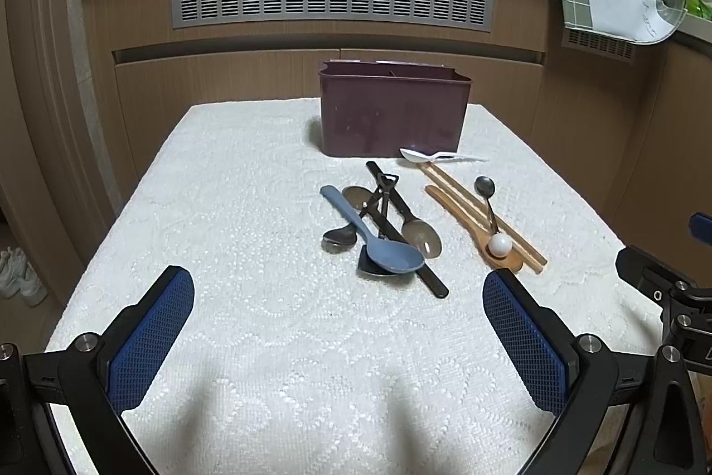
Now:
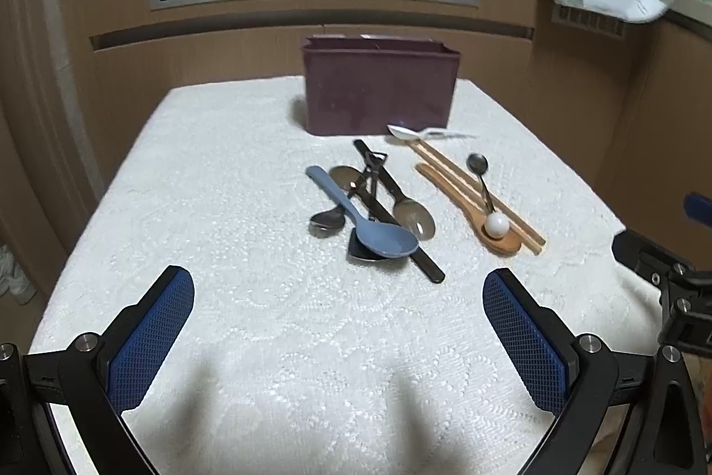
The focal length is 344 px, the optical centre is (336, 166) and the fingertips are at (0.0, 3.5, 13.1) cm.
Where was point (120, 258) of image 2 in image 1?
[140, 265]
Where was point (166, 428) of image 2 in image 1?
[172, 428]
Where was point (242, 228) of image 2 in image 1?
[258, 242]
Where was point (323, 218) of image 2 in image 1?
[336, 234]
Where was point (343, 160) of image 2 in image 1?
[356, 181]
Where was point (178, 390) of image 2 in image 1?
[191, 391]
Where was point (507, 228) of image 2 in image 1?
[510, 248]
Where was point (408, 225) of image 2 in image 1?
[416, 244]
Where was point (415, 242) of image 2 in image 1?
[422, 259]
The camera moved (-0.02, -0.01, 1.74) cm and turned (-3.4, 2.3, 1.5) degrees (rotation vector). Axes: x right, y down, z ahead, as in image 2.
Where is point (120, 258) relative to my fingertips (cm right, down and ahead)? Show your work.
Match in image 1: (140, 265)
Lens distortion: too large to triangulate
Depth by eye ≈ 23.3 cm
Right of the camera ≈ -17.7 cm
Down from the camera ≈ 7.5 cm
Offset = (right, down, depth) − fingertips = (-17.7, 7.5, 23.3) − (0.0, 3.5, 13.1) = (-17.7, 4.0, 10.2) cm
If I closed now, would that point be between the fingertips? no
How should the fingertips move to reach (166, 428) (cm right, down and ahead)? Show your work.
Match in image 1: (172, 428)
Lens distortion: too large to triangulate
Depth by eye ≈ 13.0 cm
Right of the camera ≈ -9.3 cm
Down from the camera ≈ 14.4 cm
Offset = (right, down, depth) − fingertips = (-9.3, 14.4, 13.0) − (0.0, 3.5, 13.1) = (-9.3, 10.9, -0.1) cm
If I closed now, would that point be between the fingertips? no
